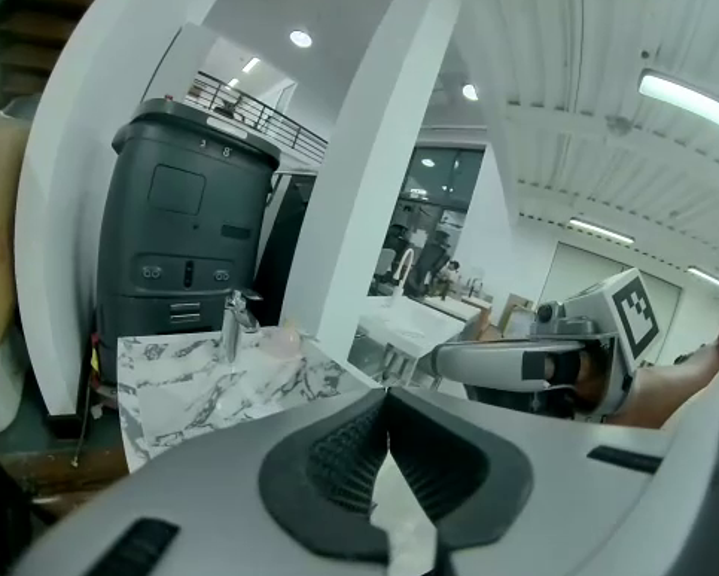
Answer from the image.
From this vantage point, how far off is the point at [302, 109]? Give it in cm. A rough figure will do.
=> 526 centimeters.
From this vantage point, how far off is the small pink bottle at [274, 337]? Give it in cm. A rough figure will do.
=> 60 centimeters.
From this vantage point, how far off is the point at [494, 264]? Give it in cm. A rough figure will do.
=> 499 centimeters.
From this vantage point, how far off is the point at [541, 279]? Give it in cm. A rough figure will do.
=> 444 centimeters.
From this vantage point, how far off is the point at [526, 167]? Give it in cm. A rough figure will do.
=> 260 centimeters.
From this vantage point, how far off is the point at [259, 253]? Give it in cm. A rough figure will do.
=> 118 centimeters.
